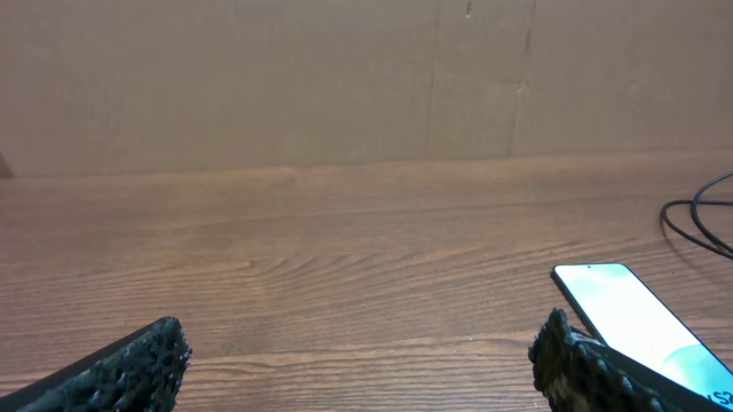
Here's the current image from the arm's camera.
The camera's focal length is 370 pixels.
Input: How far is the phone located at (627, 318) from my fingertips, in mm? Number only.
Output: 314
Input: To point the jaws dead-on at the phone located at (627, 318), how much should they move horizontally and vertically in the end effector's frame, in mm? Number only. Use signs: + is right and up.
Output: 219, -150
